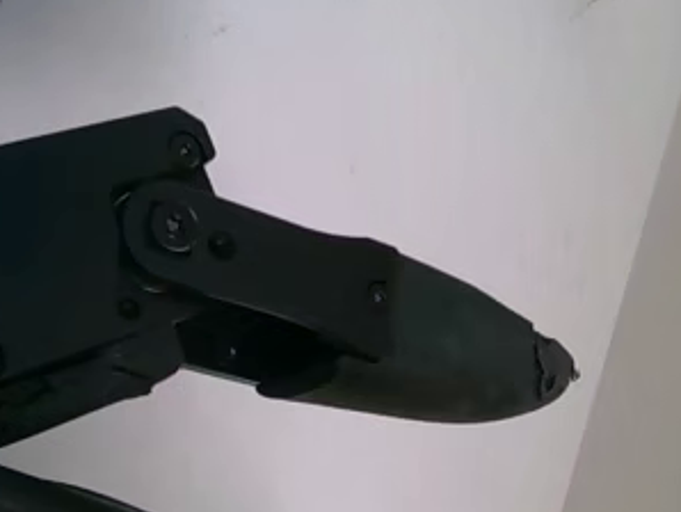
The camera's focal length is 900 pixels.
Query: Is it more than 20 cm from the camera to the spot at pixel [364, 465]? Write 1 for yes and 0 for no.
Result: 1
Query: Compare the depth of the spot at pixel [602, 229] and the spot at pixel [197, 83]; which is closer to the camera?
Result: The spot at pixel [197, 83].
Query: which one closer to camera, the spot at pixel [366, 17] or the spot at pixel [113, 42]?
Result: The spot at pixel [113, 42].
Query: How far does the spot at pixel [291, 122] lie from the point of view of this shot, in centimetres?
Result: About 29.7 cm.
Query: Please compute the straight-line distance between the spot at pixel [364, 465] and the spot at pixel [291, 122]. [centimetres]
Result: About 14.0 cm.
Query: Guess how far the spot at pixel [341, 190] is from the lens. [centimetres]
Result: About 32.8 cm.
